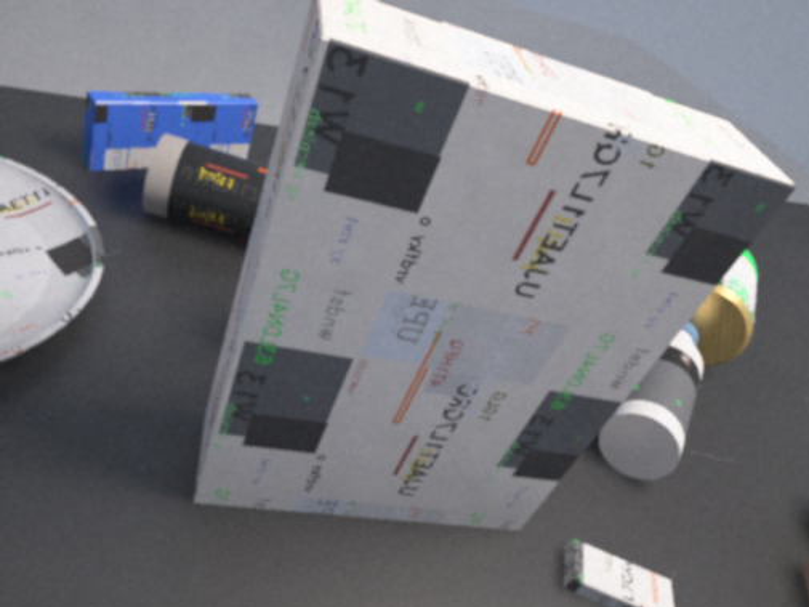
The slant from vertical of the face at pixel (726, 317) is 0°.
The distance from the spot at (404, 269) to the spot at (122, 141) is 32 cm.
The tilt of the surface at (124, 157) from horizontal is 90°.
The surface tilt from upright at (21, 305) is 89°.
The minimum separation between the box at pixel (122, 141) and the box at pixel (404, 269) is 22 cm.
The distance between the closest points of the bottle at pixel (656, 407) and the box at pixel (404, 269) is 7 cm.
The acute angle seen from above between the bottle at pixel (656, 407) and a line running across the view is 60°.
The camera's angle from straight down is 54°.
